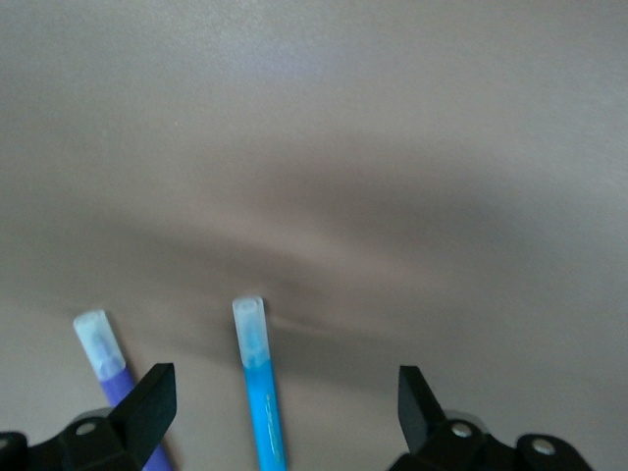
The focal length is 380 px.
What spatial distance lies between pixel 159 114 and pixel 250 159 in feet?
0.142

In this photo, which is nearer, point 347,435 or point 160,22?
point 160,22

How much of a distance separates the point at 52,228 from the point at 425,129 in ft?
0.597

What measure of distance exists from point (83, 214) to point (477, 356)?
0.211m

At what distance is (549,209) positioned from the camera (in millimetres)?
170

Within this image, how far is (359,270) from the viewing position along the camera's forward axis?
0.607ft

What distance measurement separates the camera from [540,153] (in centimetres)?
16.2

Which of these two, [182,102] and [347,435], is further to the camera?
[347,435]

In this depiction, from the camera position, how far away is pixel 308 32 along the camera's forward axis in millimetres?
150

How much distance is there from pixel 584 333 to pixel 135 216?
0.231 meters

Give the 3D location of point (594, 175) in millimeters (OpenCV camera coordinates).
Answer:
(121, -27, 164)

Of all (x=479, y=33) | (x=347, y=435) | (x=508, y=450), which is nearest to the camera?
(x=508, y=450)

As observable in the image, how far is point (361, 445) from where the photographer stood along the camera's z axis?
0.225m

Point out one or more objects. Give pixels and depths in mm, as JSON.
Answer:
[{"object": "purple marker", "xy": [110, 365], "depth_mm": 201}]

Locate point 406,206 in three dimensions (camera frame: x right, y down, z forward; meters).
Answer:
(0.041, -0.014, 0.173)

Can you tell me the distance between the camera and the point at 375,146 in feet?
0.539

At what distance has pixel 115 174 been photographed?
17.4 centimetres

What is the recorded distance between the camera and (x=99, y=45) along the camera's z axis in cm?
15.5
